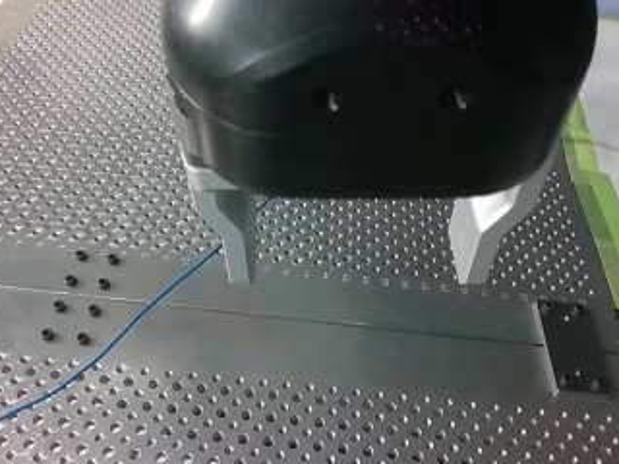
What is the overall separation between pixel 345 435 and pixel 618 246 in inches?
15.27

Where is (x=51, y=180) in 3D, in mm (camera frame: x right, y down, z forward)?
(-276, -55, 633)

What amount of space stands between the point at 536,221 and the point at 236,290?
1.144 ft

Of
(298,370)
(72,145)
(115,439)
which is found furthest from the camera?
(72,145)

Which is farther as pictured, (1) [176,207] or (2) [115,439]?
(1) [176,207]

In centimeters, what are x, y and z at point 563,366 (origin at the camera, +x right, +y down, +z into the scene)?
(23.1, 12.2, 53.2)

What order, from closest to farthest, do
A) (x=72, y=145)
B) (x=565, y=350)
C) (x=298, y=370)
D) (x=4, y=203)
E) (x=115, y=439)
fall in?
1. (x=115, y=439)
2. (x=298, y=370)
3. (x=565, y=350)
4. (x=4, y=203)
5. (x=72, y=145)

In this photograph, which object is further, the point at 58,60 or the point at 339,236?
the point at 58,60

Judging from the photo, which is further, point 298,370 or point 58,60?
point 58,60

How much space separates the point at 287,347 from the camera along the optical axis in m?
0.521

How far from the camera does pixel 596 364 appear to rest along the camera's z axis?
1.767 ft

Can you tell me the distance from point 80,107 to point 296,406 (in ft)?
1.530

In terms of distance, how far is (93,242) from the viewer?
22.90 inches

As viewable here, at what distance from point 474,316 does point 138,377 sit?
0.315m

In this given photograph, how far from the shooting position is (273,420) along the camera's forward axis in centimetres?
47.8

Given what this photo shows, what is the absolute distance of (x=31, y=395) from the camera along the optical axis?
469mm

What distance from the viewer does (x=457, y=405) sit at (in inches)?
19.64

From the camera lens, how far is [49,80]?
2.470 feet

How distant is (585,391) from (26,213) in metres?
0.560

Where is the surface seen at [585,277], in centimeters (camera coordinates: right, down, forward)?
(28.7, 4.8, 61.3)

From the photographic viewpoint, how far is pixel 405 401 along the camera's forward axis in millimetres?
497

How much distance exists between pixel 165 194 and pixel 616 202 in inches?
20.57

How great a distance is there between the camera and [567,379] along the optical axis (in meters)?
0.520
